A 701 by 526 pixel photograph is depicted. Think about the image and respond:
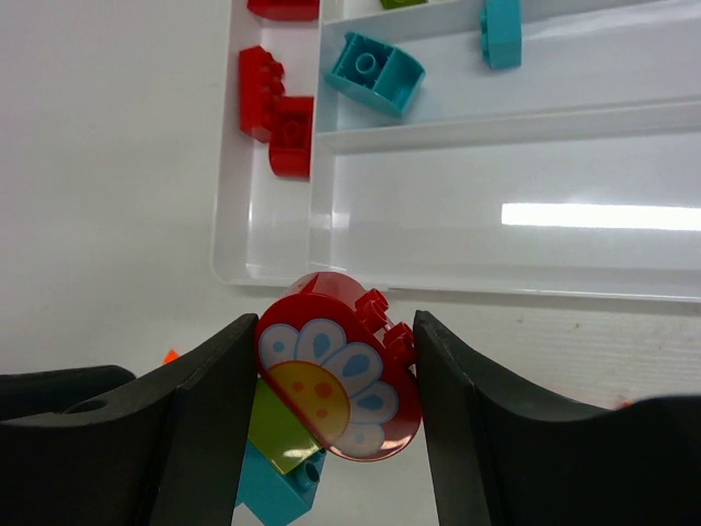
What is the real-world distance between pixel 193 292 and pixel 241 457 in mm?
270

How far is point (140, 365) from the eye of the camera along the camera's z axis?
38.5 cm

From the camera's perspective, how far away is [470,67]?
11.50 inches

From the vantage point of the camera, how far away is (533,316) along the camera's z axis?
0.271 m

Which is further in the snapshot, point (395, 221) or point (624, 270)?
point (395, 221)

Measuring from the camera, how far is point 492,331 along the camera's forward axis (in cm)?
28.0

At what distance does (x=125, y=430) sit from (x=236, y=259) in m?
0.282

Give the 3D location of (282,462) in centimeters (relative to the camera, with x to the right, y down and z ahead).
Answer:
(-2.4, 6.6, 14.5)

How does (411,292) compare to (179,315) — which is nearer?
(411,292)

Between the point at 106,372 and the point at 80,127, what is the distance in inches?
14.36

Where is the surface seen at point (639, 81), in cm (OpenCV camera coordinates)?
(17.1, -11.0, 25.6)

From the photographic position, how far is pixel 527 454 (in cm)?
5.3

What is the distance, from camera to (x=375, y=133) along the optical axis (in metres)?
0.286

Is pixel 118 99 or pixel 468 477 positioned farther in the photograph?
pixel 118 99

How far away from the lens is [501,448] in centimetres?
6.2

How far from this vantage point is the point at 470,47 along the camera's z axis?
11.53 inches

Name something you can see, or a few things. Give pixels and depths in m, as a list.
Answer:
- yellow-green brick (274, 427): 0.143 m

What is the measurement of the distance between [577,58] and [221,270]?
27.6 cm
